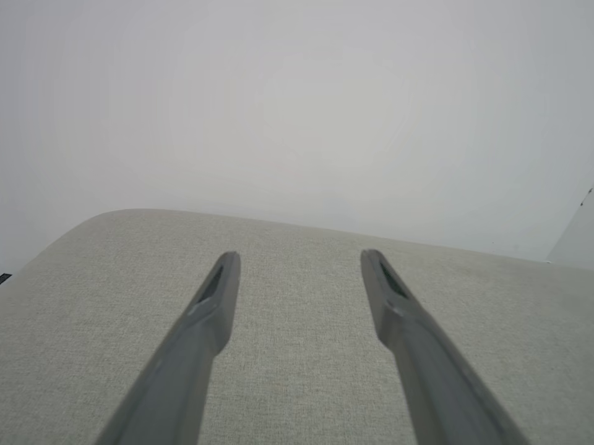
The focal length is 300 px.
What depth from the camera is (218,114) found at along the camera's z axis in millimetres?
573

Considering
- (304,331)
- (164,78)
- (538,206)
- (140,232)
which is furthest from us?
(538,206)

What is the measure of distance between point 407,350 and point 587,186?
92.4 cm

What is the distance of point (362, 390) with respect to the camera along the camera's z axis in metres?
0.246

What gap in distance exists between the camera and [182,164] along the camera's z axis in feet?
2.012

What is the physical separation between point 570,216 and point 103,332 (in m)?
0.977

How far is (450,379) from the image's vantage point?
58 millimetres

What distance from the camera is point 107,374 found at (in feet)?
0.764

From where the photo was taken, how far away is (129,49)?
1.680ft

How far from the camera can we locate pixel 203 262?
14.58 inches

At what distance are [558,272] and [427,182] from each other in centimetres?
29.7

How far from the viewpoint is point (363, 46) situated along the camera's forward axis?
20.87 inches

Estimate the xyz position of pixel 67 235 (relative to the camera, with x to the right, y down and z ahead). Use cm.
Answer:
(-31.1, 1.8, 40.8)

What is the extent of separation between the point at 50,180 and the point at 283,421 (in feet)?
2.210

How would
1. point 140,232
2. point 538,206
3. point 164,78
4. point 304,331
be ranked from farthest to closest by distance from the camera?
point 538,206, point 164,78, point 140,232, point 304,331

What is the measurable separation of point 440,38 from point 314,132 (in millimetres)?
285

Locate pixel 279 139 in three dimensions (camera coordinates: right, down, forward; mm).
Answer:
(-34, -167, 601)

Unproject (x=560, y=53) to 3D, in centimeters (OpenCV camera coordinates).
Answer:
(51.3, -33.0, 54.7)

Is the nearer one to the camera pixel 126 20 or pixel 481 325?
pixel 481 325

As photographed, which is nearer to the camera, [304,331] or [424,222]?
[304,331]

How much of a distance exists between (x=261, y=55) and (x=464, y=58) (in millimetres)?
380

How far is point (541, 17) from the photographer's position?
1.682ft

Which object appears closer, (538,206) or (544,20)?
(544,20)
